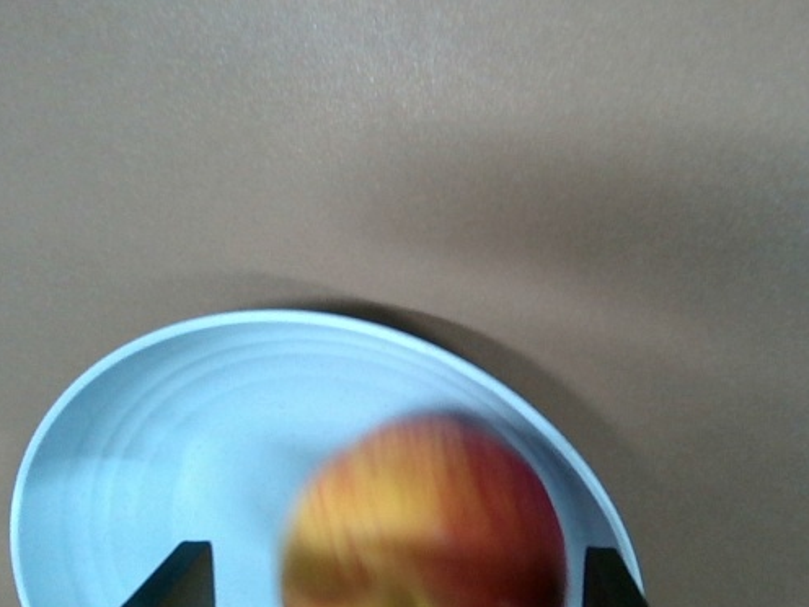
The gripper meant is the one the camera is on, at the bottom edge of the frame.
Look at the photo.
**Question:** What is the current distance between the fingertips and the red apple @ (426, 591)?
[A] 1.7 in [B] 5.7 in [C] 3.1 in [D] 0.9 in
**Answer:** [D] 0.9 in

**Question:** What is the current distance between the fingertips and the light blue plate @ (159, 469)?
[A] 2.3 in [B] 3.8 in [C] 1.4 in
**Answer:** [B] 3.8 in

